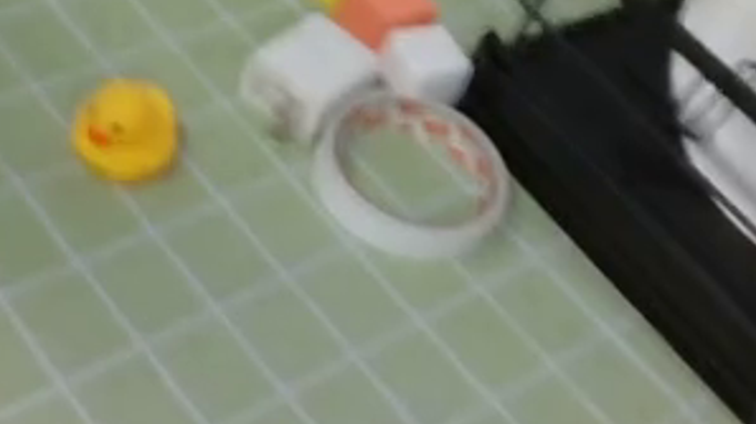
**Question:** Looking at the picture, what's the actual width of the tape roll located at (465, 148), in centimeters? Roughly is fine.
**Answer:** 9 cm

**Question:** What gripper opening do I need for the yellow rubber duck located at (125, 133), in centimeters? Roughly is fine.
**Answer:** 4 cm

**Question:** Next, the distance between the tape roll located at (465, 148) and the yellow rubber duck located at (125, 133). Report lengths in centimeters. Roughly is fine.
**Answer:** 17 cm

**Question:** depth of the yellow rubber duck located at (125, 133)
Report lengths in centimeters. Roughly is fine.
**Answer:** 67 cm

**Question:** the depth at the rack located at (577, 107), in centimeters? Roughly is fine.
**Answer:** 73 cm

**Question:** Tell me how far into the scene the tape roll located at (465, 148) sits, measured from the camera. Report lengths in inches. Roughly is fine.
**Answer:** 29 in

